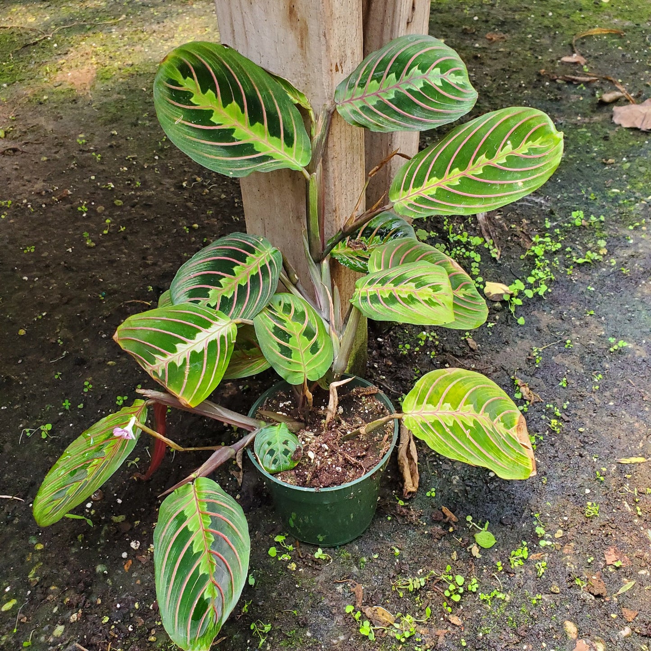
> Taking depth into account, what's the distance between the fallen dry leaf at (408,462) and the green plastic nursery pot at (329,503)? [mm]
Approx. 109 mm.
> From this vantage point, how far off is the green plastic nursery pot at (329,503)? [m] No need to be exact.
Approx. 0.65 m.
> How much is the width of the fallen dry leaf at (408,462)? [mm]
Approx. 16 mm.
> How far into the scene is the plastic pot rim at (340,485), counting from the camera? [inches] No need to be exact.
Approx. 25 in.
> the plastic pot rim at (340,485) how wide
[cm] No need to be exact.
Approx. 11 cm.
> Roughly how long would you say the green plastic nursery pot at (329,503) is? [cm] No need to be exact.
Approx. 12 cm.
